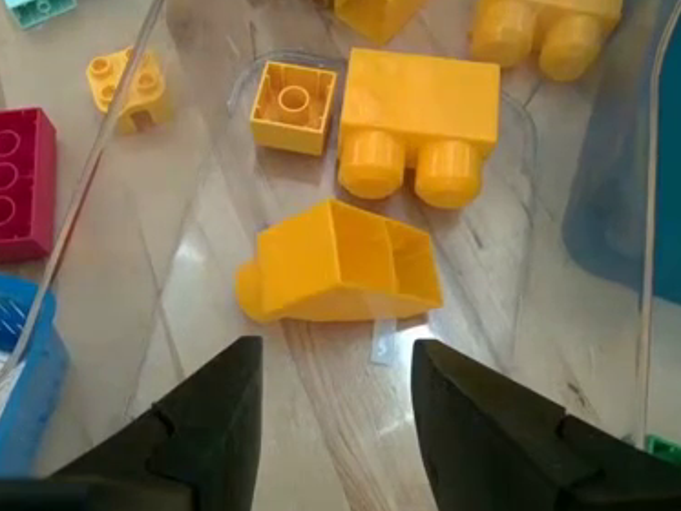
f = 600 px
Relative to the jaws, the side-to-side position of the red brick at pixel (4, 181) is 0.133 meters to the left.
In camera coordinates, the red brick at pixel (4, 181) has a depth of 0.259 meters.
